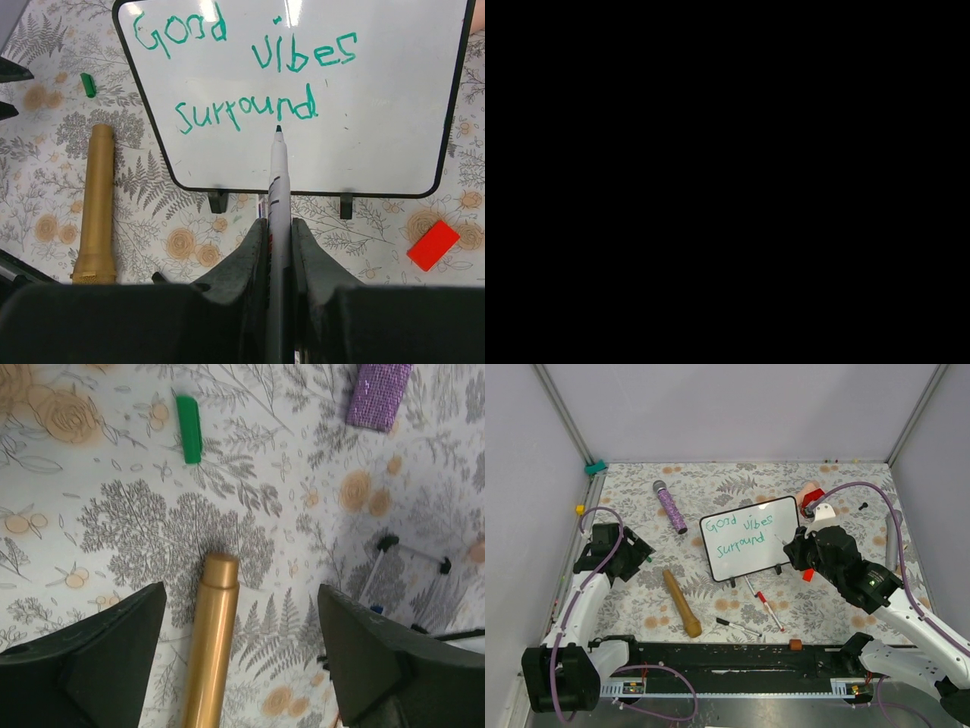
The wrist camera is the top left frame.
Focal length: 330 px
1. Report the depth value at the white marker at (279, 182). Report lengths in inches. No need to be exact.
6
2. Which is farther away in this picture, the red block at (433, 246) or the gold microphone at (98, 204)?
gold microphone
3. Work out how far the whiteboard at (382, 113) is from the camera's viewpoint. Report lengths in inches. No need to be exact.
11
